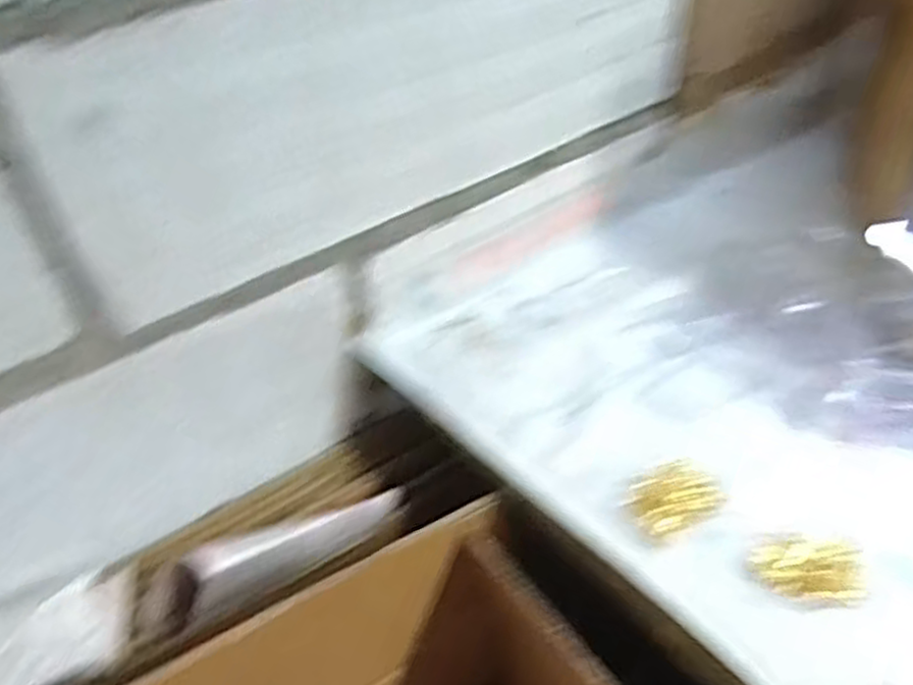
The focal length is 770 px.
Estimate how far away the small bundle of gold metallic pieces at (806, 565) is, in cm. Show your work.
Edges: (744, 565), (864, 578)
Real size: about 7.8 cm
Size in pixels = sqrt((864 - 744)^2 + (578 - 565)^2) = 121 px
Depth = focal length * real size / size in pixels = 770 * 7.8 / 121 = 49.6 cm
